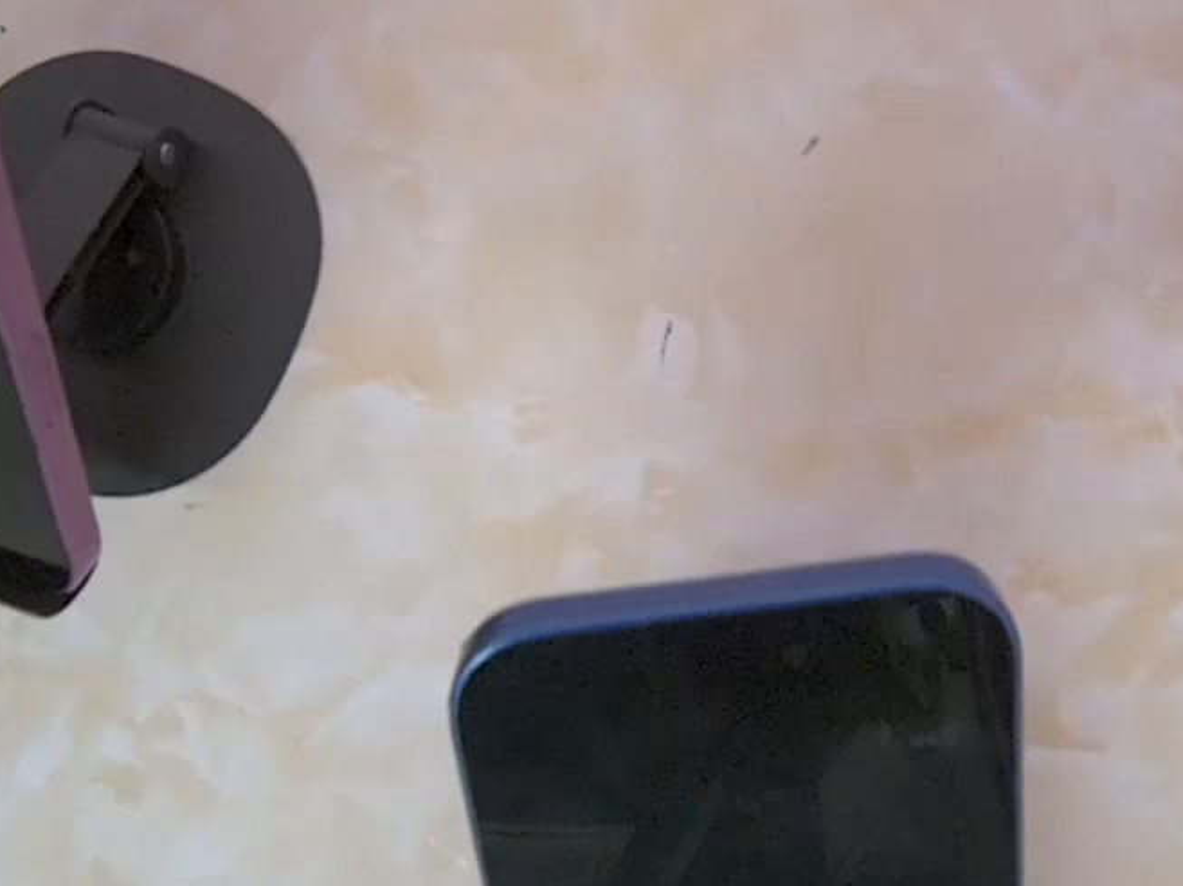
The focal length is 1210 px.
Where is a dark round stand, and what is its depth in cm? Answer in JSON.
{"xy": [171, 207], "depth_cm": 24.6}
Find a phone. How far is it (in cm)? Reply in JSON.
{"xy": [735, 755], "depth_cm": 15.4}
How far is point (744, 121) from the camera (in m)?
0.250
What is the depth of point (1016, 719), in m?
0.154
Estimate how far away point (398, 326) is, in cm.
24.6
